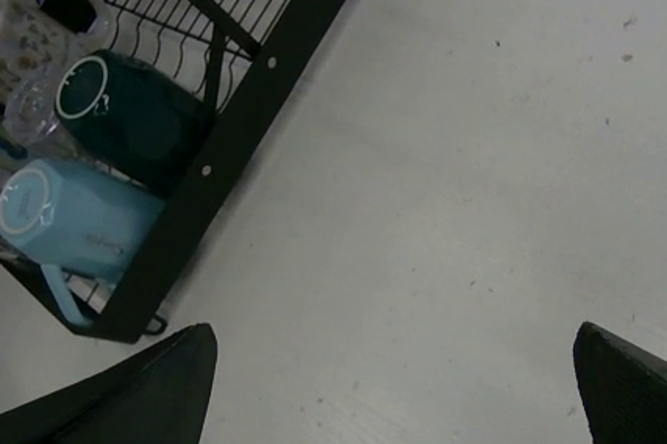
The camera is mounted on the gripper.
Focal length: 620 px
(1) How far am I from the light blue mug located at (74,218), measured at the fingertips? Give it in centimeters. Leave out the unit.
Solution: 33.0
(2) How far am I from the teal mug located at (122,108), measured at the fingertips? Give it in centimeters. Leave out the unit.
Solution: 32.9
